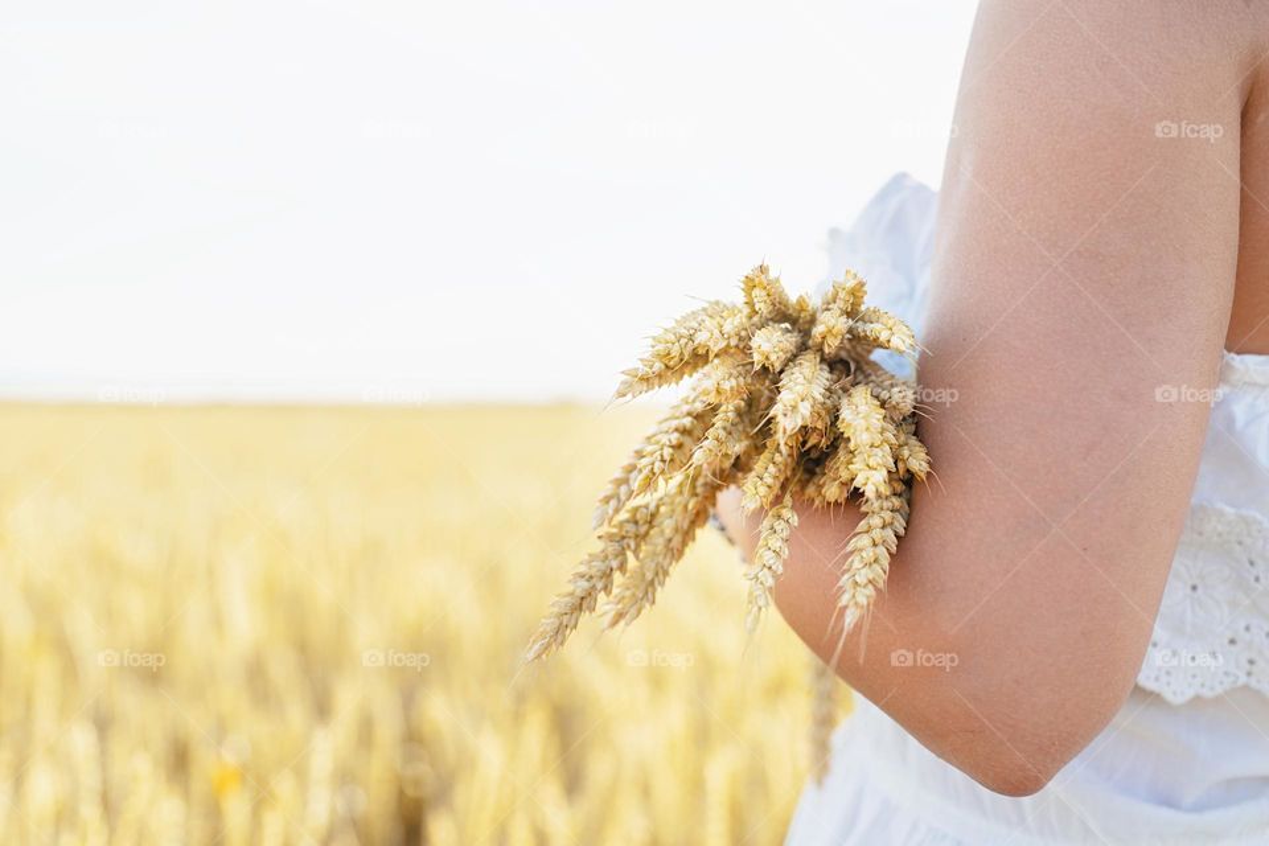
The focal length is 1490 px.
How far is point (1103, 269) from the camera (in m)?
0.475
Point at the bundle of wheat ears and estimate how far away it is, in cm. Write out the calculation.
Location: (760, 443)
Endpoints: (530, 649), (903, 324)
Span in pixels = sqrt((903 - 530)^2 + (649 - 324)^2) = 495 px
True span ≈ 17.0 cm
Distance = focal length * true span / span in pixels = 1490 * 17.0 / 495 = 51.2 cm
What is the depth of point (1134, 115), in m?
0.473
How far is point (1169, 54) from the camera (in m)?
0.470
